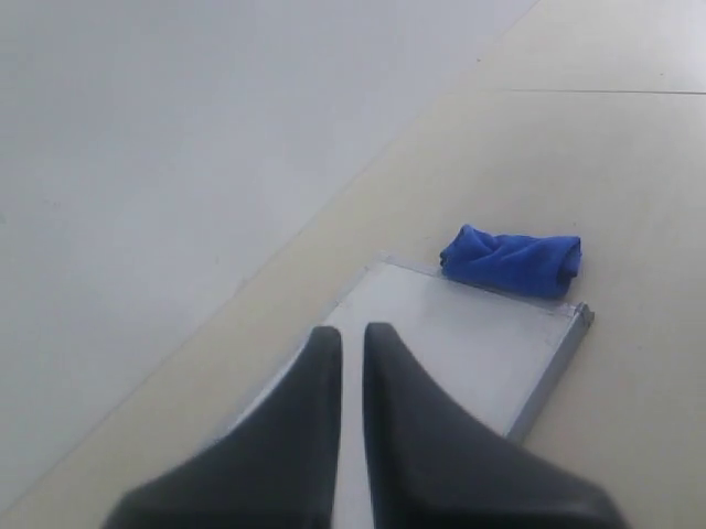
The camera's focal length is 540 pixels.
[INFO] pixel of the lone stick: can't see any lone stick
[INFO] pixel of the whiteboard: 462,343
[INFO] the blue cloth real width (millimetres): 69
